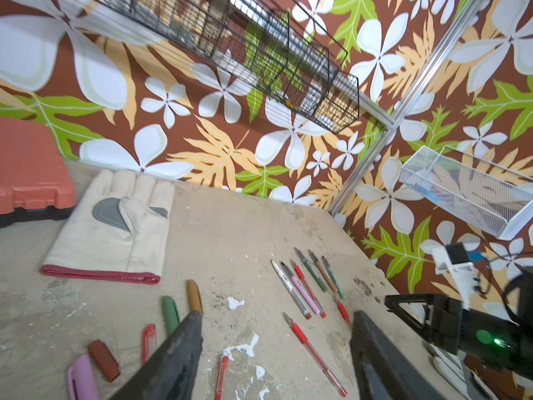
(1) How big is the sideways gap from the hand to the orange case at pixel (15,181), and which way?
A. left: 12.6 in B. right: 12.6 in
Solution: A. left: 12.6 in
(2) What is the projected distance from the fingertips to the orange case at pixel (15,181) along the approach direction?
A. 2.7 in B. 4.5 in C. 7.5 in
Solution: C. 7.5 in
